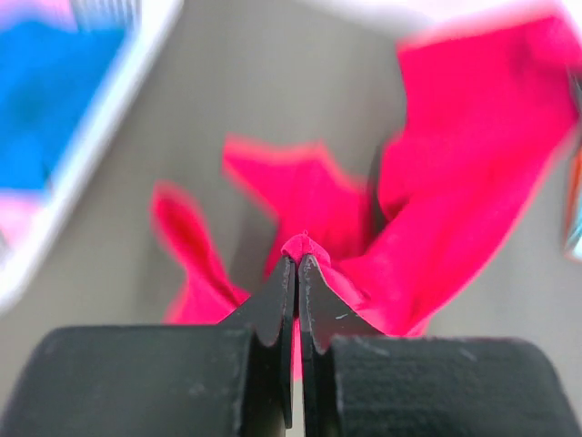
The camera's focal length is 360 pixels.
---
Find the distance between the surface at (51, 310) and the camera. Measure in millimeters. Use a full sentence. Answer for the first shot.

The surface at (51, 310) has a depth from the camera of 368 millimeters.

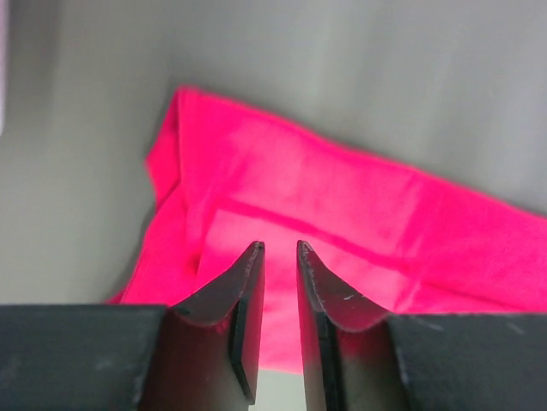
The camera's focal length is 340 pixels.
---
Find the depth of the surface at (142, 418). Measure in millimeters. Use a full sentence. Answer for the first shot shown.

From where the picture was taken, the surface at (142, 418) is about 29 millimeters away.

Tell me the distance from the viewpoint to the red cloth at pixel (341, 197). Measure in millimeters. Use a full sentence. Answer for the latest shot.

The camera sees the red cloth at pixel (341, 197) at a depth of 258 millimeters.

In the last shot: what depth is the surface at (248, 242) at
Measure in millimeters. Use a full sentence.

In camera coordinates, the surface at (248, 242) has a depth of 248 millimeters.

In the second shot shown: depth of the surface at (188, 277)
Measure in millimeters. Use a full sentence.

The depth of the surface at (188, 277) is 258 millimeters.

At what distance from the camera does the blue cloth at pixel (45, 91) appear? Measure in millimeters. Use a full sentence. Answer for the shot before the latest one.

From where the picture was taken, the blue cloth at pixel (45, 91) is about 325 millimeters away.

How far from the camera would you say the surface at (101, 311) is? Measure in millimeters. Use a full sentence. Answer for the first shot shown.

The photo places the surface at (101, 311) at a depth of 380 millimeters.

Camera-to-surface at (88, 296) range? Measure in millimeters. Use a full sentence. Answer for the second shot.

In camera coordinates, the surface at (88, 296) has a depth of 263 millimeters.

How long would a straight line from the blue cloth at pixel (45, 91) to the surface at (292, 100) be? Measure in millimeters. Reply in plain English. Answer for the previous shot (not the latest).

Straight-line distance, the blue cloth at pixel (45, 91) to the surface at (292, 100): 272 millimeters.

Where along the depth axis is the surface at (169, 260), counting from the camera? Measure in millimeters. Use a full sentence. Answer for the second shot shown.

The distance between the lens and the surface at (169, 260) is 254 millimeters.

